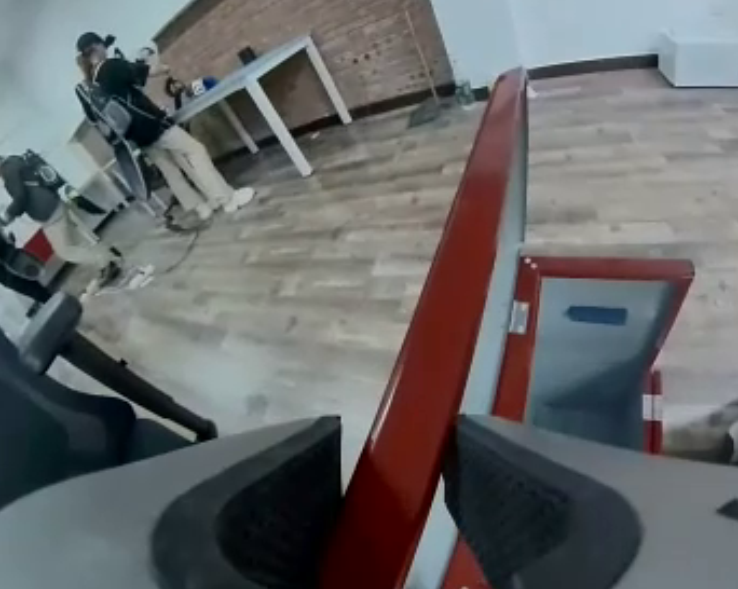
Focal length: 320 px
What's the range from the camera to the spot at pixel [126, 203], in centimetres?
Roughly 466.1 centimetres from the viewpoint.
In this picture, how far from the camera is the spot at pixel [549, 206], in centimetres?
105.4 centimetres, roughly.
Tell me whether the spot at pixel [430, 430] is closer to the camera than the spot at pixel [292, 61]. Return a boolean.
True
